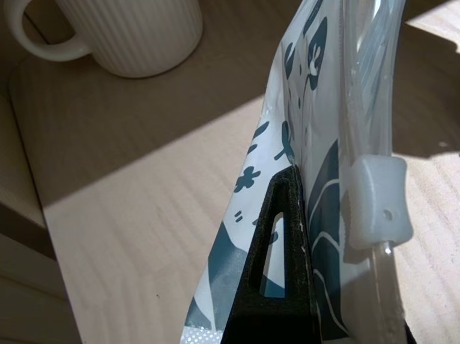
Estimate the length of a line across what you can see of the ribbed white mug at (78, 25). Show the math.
Actual size ≈ 12.6 cm
Opposite edges: (7, 25), (202, 25)
Size in the image = 202 − 7 = 195 px
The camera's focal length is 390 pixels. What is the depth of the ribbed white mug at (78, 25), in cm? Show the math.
Distance from the camera = focal length × actual size / size in the image = 390 × 12.6 / 195 = 25.2 cm
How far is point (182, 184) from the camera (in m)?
0.25
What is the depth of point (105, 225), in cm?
24.7
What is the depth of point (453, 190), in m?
0.23
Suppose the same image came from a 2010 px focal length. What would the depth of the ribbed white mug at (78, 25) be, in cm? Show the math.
Distance from the camera = focal length × actual size / size in the image = 2010 × 12.6 / 195 = 129.9 cm
